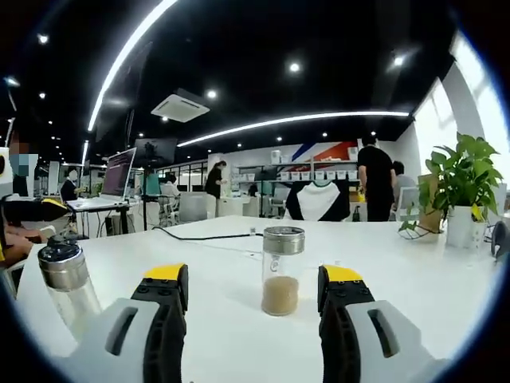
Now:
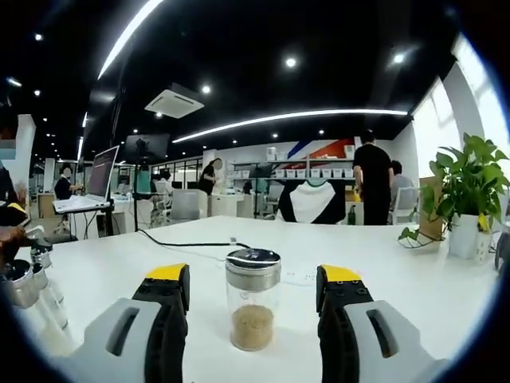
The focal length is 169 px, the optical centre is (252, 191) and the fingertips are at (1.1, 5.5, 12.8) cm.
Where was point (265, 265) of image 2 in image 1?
[293, 235]
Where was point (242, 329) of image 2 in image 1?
[272, 297]
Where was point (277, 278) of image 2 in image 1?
[302, 247]
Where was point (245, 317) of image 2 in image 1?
[273, 286]
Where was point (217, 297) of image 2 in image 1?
[242, 279]
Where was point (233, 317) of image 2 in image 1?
[263, 287]
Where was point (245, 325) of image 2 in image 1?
[274, 292]
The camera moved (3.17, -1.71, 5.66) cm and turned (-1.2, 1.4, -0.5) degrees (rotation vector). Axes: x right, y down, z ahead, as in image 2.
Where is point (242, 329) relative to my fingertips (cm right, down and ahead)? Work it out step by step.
In image 1: (272, 297)
Lens distortion: too large to triangulate
Depth ≈ 13.6 cm
Right of the camera ≈ -1.1 cm
Down from the camera ≈ 14.9 cm
From the fingertips = (right, down, depth) − fingertips = (-1.1, 14.9, 13.6) − (1.1, 5.5, 12.8) = (-2.2, 9.4, 0.8) cm
If I closed now, would that point be between the fingertips? no
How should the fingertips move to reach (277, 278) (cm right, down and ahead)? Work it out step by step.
In image 1: (302, 247)
Lens distortion: too large to triangulate
Depth ≈ 14.1 cm
Right of the camera ≈ 2.3 cm
Down from the camera ≈ 8.1 cm
From the fingertips = (right, down, depth) − fingertips = (2.3, 8.1, 14.1) − (1.1, 5.5, 12.8) = (1.2, 2.6, 1.3) cm
If I closed now, would that point be between the fingertips? no
